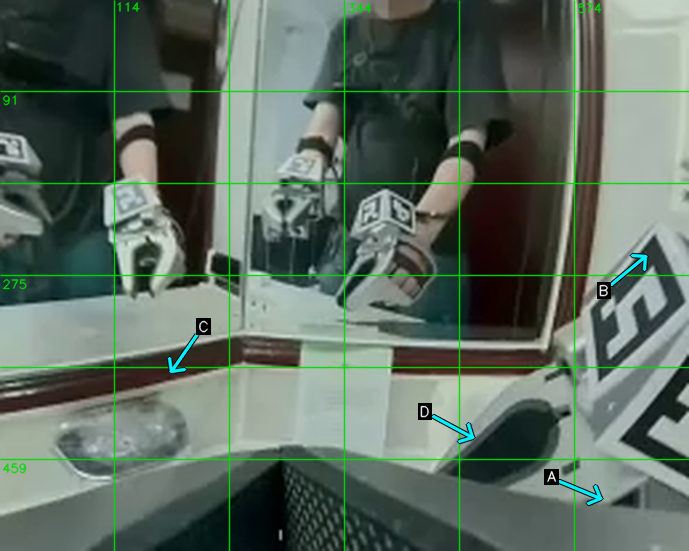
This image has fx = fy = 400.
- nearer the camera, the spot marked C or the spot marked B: the spot marked B
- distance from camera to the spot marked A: 5.9 in
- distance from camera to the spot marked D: 9.9 in
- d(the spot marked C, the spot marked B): 14.5 in
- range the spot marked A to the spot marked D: 4.2 in
